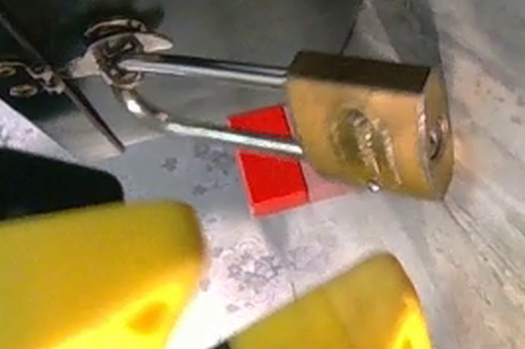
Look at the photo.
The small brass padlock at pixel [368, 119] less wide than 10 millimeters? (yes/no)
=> No
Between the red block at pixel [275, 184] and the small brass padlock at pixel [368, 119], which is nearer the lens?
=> The small brass padlock
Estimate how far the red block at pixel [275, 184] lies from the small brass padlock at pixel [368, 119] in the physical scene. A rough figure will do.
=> About 262 millimeters
